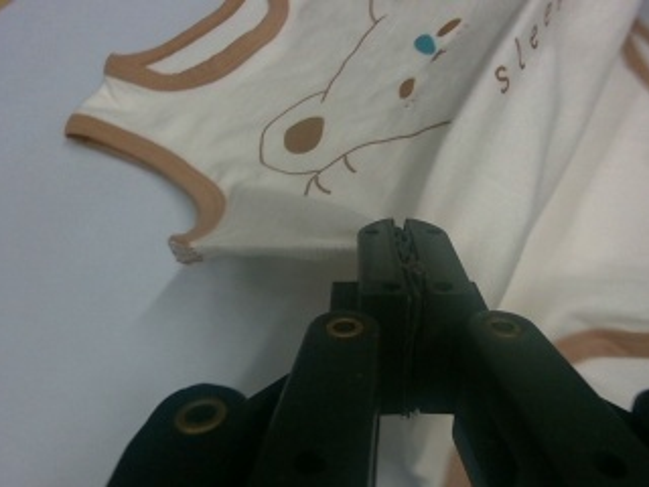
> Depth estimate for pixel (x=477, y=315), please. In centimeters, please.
Somewhere near 7.5 cm.
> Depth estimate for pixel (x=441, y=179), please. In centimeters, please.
Somewhere near 14.4 cm.
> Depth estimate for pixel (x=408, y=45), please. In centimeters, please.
Somewhere near 24.7 cm.
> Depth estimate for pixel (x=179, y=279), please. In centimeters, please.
Somewhere near 19.8 cm.
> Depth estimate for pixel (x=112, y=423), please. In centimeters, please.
Somewhere near 17.3 cm.
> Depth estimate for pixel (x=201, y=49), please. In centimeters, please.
Somewhere near 26.5 cm.
